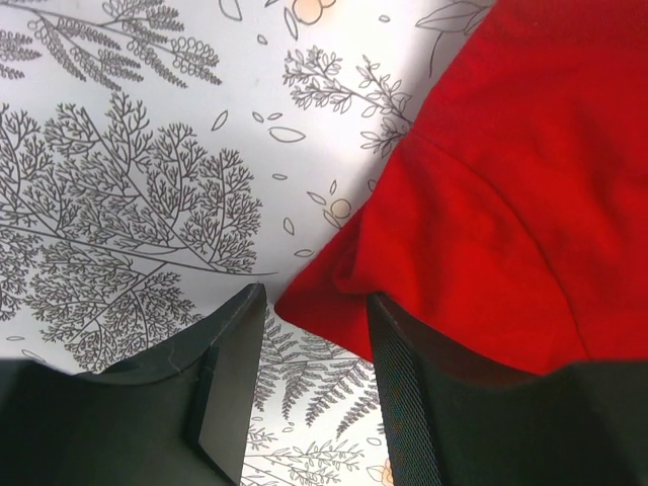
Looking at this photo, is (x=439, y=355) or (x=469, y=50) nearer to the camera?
(x=439, y=355)

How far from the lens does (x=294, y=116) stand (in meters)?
0.124

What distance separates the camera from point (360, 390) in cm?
18.2

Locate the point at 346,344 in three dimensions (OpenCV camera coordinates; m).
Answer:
(0.013, 0.040, 0.164)

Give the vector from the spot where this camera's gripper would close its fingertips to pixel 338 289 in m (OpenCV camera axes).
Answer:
(0.010, -0.002, 0.000)

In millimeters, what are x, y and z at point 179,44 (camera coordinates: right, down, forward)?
(-38, -57, 111)

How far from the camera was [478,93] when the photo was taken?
0.122m

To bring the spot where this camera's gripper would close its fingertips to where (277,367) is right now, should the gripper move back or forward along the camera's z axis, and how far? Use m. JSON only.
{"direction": "forward", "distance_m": 0.020}

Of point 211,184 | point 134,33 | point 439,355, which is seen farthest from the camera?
point 211,184

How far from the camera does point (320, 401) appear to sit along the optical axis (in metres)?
0.182

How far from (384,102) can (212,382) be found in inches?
3.78

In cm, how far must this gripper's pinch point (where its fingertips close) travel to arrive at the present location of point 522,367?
9.8

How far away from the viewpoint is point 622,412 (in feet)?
0.100

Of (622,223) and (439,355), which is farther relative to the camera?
(622,223)

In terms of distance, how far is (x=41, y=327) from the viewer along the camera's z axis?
0.477 feet

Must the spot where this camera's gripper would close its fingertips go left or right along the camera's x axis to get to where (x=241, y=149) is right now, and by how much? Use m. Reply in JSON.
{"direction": "left", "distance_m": 0.022}

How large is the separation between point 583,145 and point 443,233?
52 millimetres

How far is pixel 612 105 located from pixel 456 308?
3.24 inches

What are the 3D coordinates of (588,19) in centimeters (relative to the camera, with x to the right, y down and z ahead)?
(7.9, -6.5, 11.3)

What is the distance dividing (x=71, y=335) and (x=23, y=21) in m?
0.104

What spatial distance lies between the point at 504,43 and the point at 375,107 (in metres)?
0.041

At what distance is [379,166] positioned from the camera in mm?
135

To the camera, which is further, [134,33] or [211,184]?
[211,184]

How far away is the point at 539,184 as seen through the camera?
0.133 metres

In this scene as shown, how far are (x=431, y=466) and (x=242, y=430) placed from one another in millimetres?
63

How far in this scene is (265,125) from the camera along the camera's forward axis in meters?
0.124

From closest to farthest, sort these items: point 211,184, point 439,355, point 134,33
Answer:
1. point 439,355
2. point 134,33
3. point 211,184
